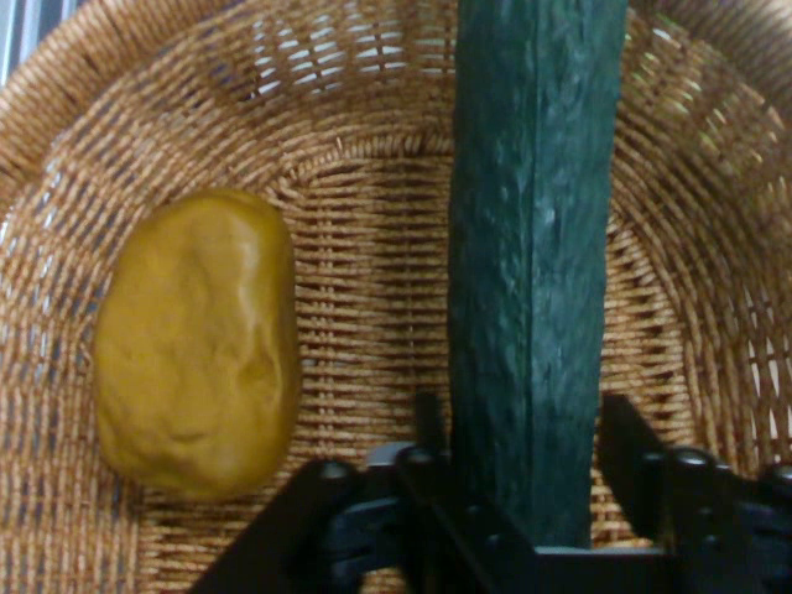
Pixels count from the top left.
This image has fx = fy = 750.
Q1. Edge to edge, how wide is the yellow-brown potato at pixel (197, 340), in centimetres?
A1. 5.6 centimetres

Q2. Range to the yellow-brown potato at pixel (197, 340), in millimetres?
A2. 205 millimetres

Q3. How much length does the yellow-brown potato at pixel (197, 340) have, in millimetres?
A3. 87 millimetres

